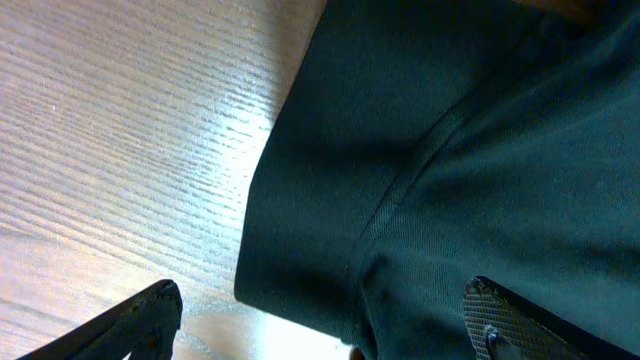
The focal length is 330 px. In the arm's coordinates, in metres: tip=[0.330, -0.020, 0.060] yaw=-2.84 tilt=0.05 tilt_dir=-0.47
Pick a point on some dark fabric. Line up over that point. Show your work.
Dark fabric: at (447, 173)
Spot straight below the gripper: (326, 190)
Gap right in the picture ≈ 0.056 m
Gap up in the picture ≈ 0.011 m
Picture right, in the arm's axes = (cos(yaw), sin(yaw)) = (cos(-2.84), sin(-2.84)) = (-0.955, -0.297)
Picture up, in the arm's axes = (-sin(yaw), cos(yaw)) = (0.297, -0.955)
Move = gap right × picture right + gap up × picture up = 0.056 × (-0.955, -0.297) + 0.011 × (0.297, -0.955) = (-0.050, -0.027) m
Goal = tip + move = (0.330, -0.020) + (-0.050, -0.027) = (0.280, -0.047) m
Length of the move = √((-0.050)² + (-0.027)²) = 0.057 m
Lined up to begin with (within 0.02 m)? 0.057 ≥ 0.02, so no
